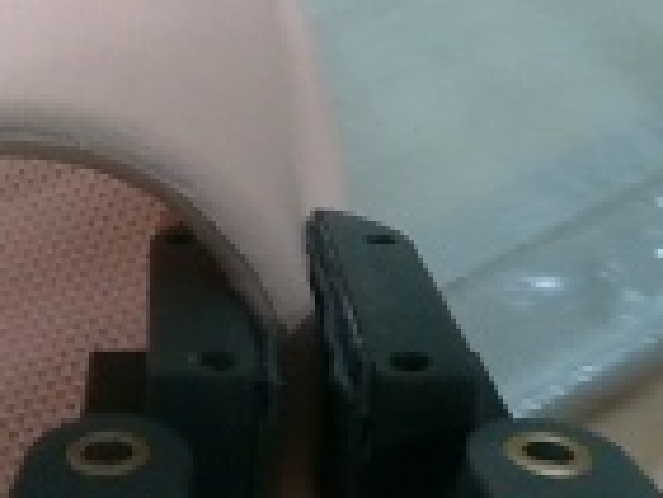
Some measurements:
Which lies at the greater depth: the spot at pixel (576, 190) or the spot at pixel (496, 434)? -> spot at pixel (576, 190)
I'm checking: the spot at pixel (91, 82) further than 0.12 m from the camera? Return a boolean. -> False
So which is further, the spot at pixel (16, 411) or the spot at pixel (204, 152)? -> spot at pixel (16, 411)
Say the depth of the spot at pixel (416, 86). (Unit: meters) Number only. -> 0.203
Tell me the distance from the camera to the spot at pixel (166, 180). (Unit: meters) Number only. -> 0.090
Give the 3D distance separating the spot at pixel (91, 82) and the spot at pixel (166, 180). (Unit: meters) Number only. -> 0.012
